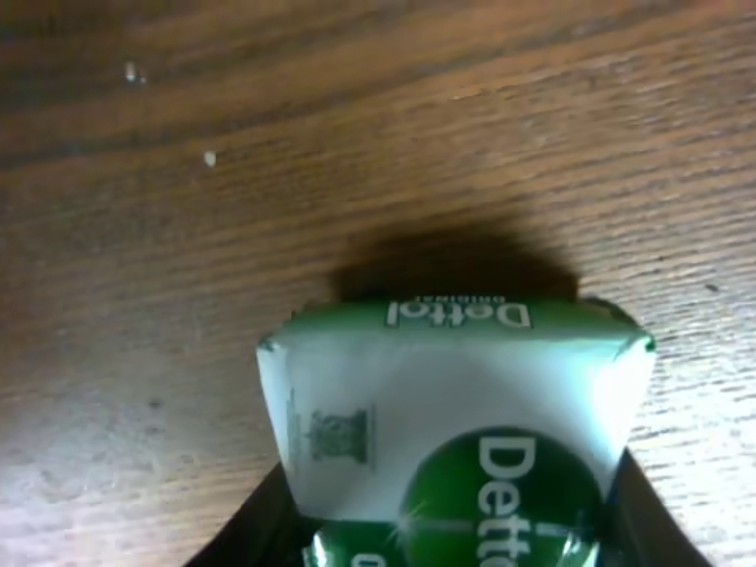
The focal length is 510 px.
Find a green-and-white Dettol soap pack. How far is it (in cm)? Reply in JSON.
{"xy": [449, 411], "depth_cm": 6.7}
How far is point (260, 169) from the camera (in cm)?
9.0
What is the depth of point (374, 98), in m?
0.09
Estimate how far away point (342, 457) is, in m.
0.07
